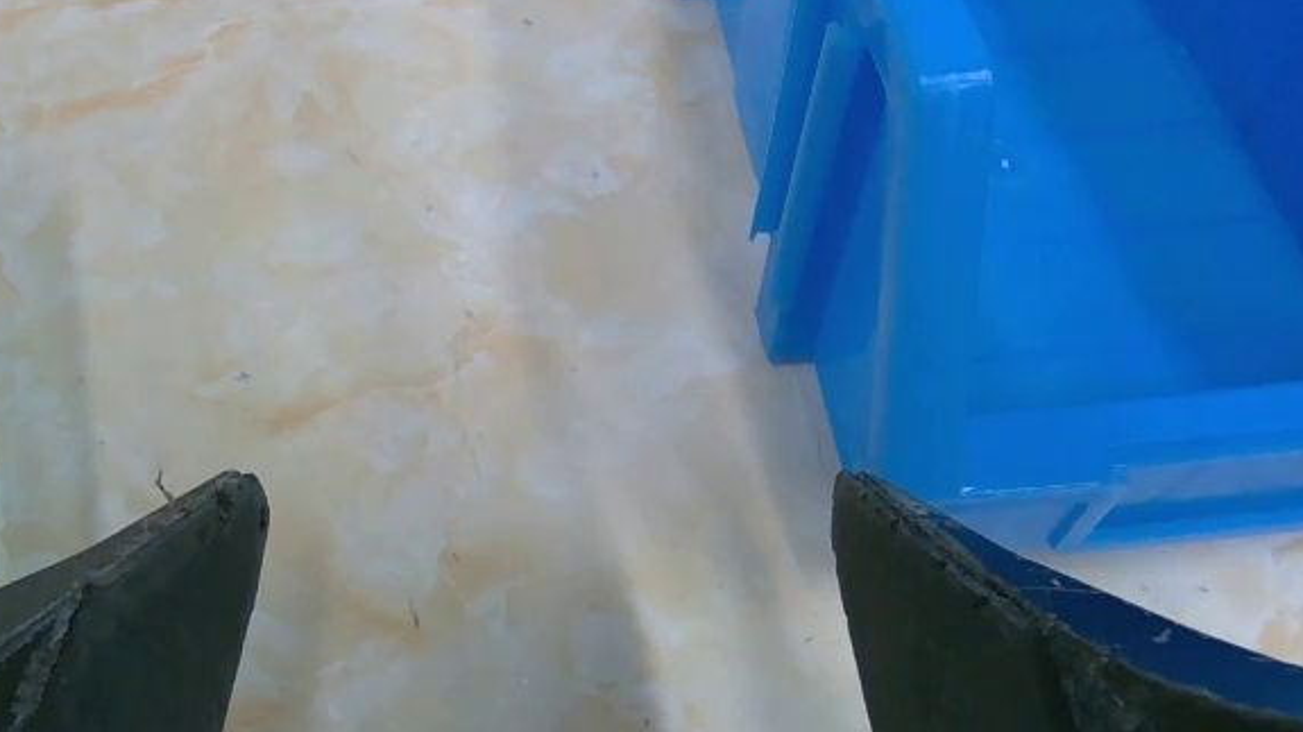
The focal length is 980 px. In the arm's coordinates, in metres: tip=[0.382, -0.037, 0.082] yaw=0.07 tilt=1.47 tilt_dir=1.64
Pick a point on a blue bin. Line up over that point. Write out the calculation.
Blue bin: pixel (1111, 41)
Spot straight below the gripper: (570, 642)
Offset right in the image ≈ 0.161 m
Offset up in the image ≈ 0.170 m
Image right, in the arm's axes = (cos(yaw), sin(yaw)) = (cos(0.07), sin(0.07)) = (0.998, 0.070)
Image up, in the arm's axes = (-sin(yaw), cos(yaw)) = (-0.070, 0.998)
Move = offset right · image right + offset up · image up = 0.161 · (0.998, 0.070) + 0.170 · (-0.070, 0.998) = (0.149, 0.181) m
Target = tip + move = (0.382, -0.037) + (0.149, 0.181) = (0.531, 0.144) m
Length of the move = √(0.149² + 0.181²) = 0.234 m
Lined up before the move (within 0.02 m)? 0.234 ≥ 0.02, so no
